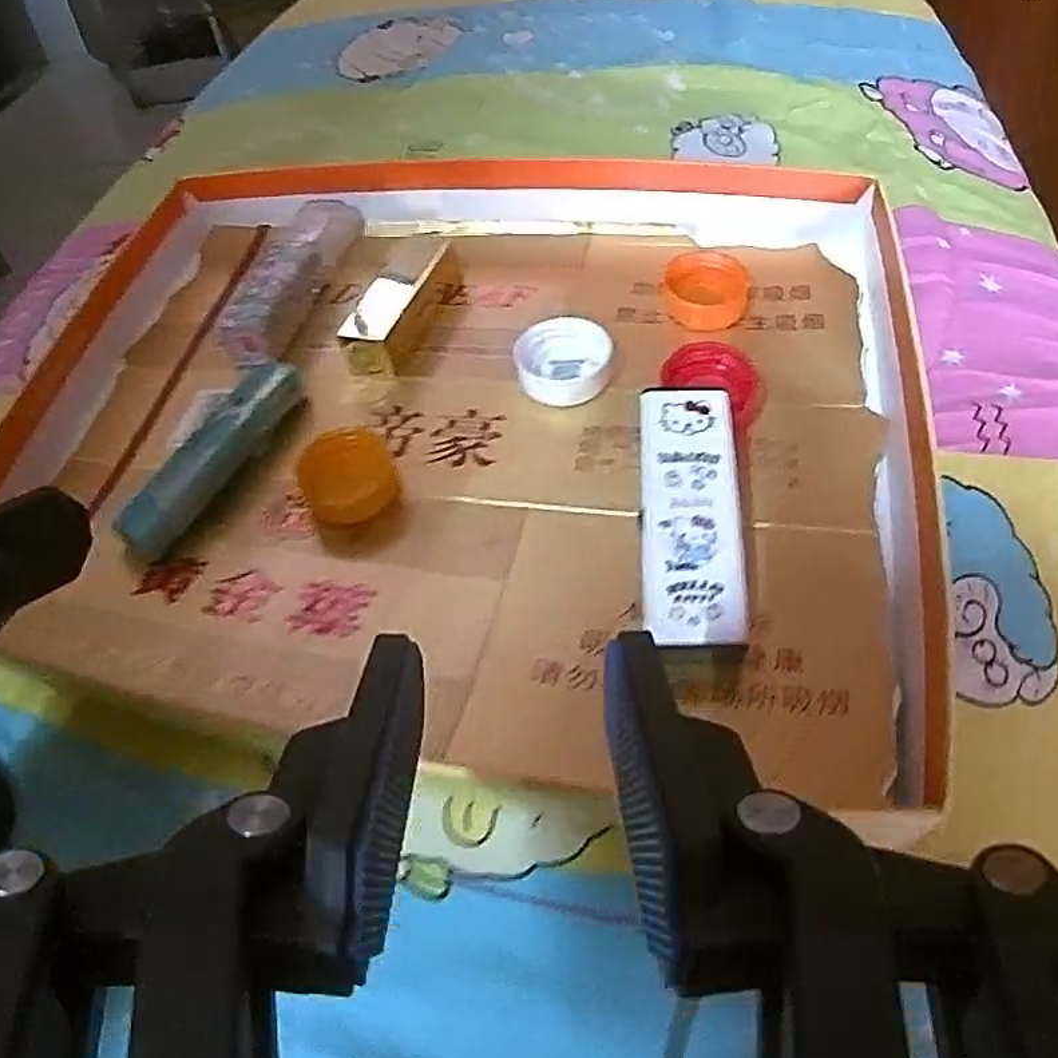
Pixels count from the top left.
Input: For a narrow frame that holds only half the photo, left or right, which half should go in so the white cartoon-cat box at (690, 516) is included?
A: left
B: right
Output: B
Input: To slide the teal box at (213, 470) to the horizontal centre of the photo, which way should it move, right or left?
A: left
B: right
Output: B
